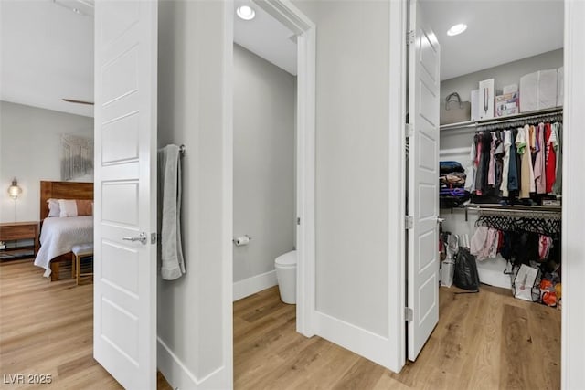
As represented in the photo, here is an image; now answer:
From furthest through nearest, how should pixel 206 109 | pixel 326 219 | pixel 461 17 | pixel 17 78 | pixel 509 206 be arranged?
pixel 17 78 → pixel 509 206 → pixel 461 17 → pixel 326 219 → pixel 206 109

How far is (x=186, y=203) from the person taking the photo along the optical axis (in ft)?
4.49

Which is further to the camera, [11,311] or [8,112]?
[8,112]

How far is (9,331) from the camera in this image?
2086mm

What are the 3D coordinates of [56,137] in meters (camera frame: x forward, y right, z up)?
(4.84, -4.27, 1.04)

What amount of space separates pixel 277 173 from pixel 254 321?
159cm

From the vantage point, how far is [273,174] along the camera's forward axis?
10.2 feet

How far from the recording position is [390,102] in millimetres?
1632

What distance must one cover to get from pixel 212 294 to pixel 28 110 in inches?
218

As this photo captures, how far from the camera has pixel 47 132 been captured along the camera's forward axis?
4.75 metres

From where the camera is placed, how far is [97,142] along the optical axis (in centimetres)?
169

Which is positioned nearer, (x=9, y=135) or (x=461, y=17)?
(x=461, y=17)

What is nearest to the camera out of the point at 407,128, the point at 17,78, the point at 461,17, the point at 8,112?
the point at 407,128

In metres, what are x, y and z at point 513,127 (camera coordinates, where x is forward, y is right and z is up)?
(2.89, 2.38, 0.73)

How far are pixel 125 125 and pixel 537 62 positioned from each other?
3.96 meters

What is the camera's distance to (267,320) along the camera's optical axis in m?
2.25

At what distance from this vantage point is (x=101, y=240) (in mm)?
1643

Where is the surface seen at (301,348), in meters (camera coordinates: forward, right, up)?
(1.84, 0.06, -1.05)

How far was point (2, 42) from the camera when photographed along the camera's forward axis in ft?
8.91

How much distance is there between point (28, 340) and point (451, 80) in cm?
494

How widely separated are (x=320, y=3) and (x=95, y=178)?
2024 millimetres

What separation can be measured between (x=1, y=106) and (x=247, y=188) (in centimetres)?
470

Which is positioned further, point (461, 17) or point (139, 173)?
point (461, 17)
